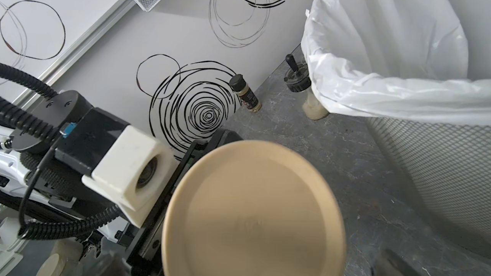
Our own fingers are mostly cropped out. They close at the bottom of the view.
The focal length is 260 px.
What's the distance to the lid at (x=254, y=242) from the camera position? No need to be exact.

Somewhere near 10 centimetres.

